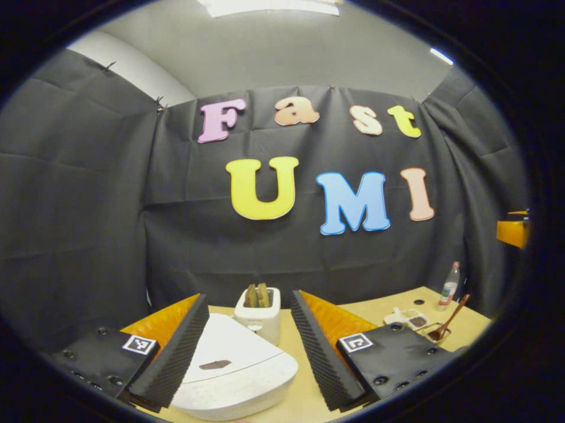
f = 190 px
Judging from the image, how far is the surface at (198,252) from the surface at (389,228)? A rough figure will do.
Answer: About 92 centimeters apart.
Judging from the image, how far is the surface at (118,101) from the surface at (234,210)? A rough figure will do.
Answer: About 105 centimeters apart.
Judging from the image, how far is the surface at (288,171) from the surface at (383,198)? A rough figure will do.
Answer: About 47 centimeters apart.
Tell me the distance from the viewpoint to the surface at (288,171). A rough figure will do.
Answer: Estimated at 85 centimeters.
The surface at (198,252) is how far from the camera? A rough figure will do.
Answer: Close to 83 centimeters.
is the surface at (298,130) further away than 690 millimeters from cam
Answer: yep
